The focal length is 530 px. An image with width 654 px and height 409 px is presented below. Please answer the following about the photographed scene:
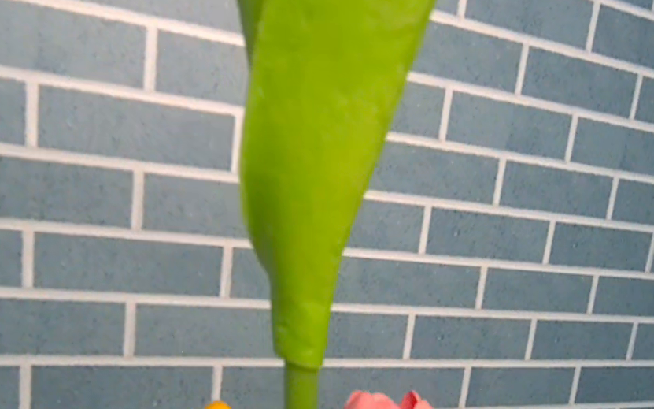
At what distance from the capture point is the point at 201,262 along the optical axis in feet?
1.158

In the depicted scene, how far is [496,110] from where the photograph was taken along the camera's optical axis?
1.411ft

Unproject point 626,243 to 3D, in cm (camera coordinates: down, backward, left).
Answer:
(3.7, -49.8, -27.0)

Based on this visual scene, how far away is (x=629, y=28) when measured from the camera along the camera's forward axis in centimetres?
47.3

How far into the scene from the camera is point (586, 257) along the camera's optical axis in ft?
1.577

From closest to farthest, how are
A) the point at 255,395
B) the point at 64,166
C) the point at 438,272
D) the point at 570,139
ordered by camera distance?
the point at 64,166 < the point at 255,395 < the point at 438,272 < the point at 570,139

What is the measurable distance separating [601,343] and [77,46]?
19.30 inches

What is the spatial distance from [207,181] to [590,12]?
0.331m

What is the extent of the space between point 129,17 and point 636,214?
44.9cm

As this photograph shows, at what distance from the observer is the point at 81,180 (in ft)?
1.057

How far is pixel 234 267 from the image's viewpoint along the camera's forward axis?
362 millimetres

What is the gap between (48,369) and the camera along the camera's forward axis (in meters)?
0.321

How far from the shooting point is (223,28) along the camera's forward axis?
0.348 meters

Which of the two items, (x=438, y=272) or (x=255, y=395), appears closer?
(x=255, y=395)

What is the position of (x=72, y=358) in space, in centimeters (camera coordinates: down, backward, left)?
(9.4, -32.6, 16.7)

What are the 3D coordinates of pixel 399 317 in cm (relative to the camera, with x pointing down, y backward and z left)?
(8.6, -41.4, -5.5)

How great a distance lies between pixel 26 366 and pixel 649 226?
52.7 centimetres

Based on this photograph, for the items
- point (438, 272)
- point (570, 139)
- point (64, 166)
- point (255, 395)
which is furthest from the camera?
point (570, 139)

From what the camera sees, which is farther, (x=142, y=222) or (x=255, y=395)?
(x=255, y=395)

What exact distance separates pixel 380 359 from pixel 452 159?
0.156 metres

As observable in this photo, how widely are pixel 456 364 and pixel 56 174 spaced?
332 mm

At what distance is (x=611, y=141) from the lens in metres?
0.478
